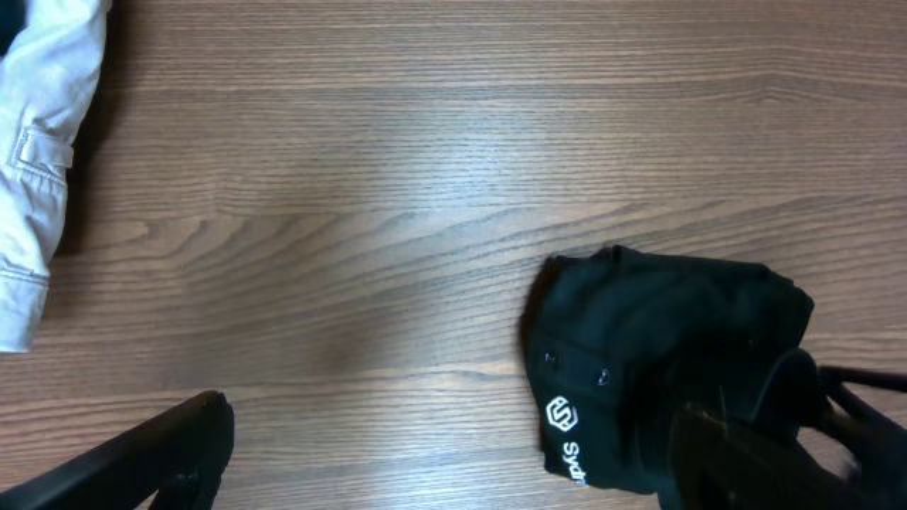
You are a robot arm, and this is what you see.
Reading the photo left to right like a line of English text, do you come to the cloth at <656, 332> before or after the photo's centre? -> after
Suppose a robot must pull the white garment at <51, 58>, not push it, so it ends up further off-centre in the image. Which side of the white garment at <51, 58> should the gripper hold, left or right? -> left
